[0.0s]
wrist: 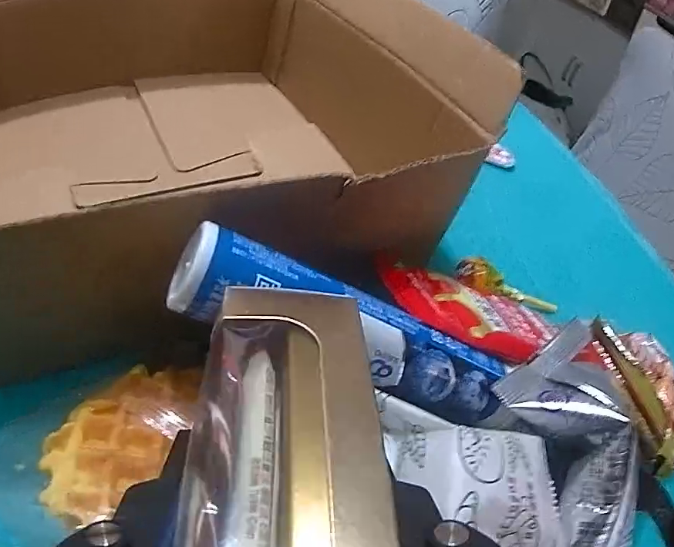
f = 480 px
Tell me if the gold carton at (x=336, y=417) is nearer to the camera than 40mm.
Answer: No.
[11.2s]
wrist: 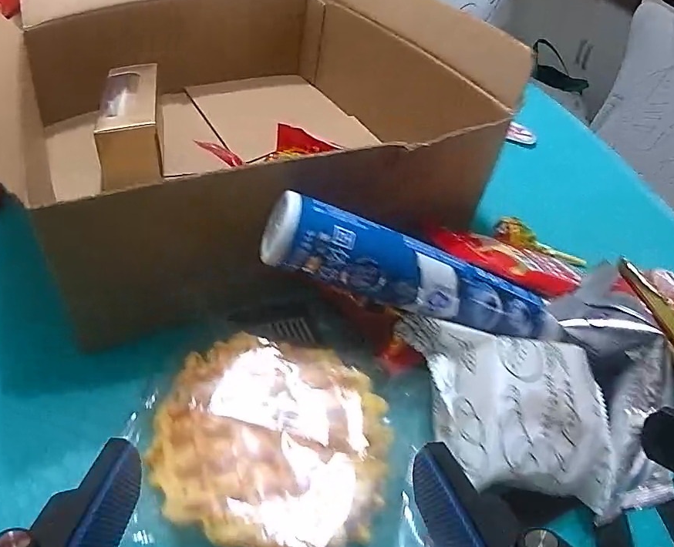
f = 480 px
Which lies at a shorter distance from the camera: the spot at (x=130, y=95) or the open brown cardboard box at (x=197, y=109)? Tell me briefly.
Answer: Pretty sure it's the spot at (x=130, y=95).
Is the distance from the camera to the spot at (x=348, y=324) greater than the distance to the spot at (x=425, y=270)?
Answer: Yes.
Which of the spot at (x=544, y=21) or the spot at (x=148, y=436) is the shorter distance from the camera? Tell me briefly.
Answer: The spot at (x=148, y=436), by the look of it.
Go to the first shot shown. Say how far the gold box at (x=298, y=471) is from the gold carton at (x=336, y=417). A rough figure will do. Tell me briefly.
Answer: It's about 16mm.
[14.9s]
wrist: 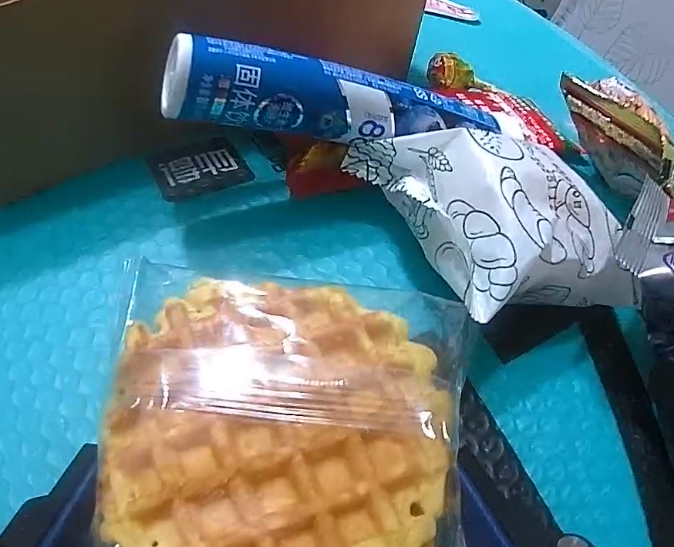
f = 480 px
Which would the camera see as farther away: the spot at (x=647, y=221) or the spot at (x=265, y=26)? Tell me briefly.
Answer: The more distant is the spot at (x=265, y=26).
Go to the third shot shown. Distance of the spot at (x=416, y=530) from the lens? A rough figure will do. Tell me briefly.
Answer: Approximately 87mm.
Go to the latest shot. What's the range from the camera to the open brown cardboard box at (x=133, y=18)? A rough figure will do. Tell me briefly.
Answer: Maybe 140mm.
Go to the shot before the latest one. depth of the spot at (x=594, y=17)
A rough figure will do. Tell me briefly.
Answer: Looks like 1719mm.
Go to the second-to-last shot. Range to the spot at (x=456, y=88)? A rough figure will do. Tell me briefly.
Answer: The spot at (x=456, y=88) sits about 265mm away.
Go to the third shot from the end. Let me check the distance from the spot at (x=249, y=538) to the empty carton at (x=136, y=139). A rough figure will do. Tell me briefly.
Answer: I get 266mm.
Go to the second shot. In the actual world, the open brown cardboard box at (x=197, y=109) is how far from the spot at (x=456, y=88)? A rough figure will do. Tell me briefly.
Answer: Roughly 197mm.
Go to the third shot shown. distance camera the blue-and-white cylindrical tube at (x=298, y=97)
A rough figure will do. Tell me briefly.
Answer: 141mm from the camera.
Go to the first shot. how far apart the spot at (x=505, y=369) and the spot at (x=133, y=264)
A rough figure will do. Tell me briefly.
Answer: It's about 146mm.
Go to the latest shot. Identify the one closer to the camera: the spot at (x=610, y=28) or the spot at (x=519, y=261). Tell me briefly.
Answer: I'd say the spot at (x=519, y=261).
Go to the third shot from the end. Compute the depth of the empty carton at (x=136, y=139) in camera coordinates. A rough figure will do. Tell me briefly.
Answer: The camera is 271mm from the empty carton at (x=136, y=139).
